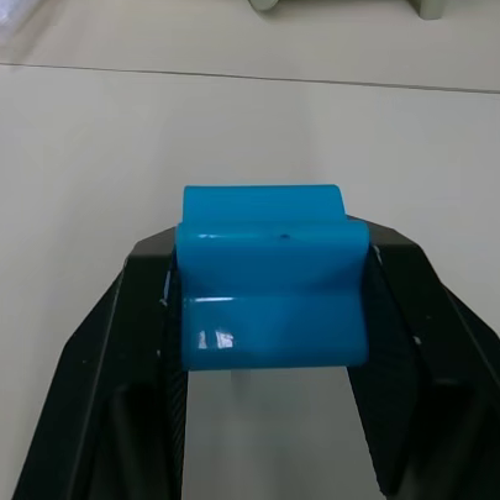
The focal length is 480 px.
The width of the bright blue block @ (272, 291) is 0.029 m.
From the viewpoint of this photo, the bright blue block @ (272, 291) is 0.077 m away.
